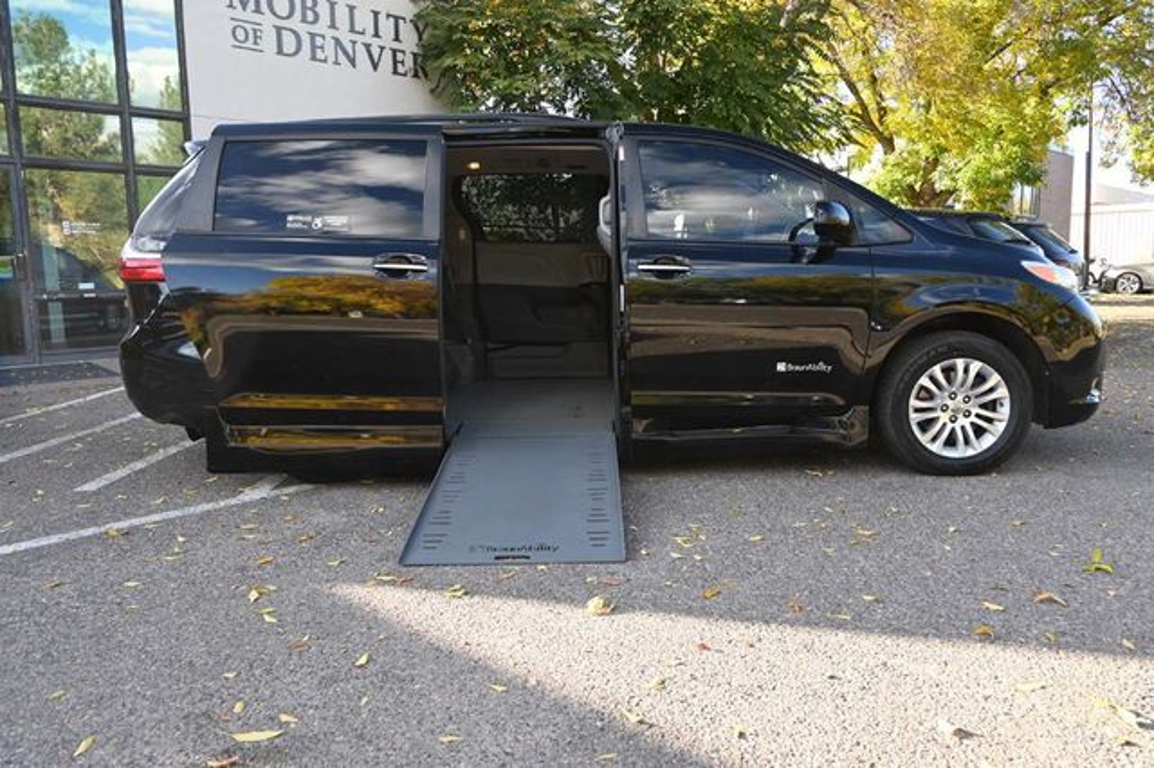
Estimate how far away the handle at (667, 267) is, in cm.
406.0
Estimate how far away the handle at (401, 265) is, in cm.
397.1
